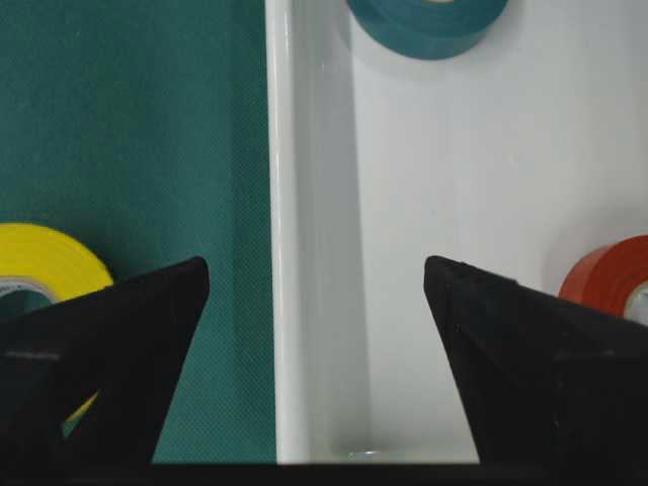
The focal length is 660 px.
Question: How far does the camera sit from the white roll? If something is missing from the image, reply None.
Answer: None

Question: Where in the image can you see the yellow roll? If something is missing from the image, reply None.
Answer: x=51, y=265

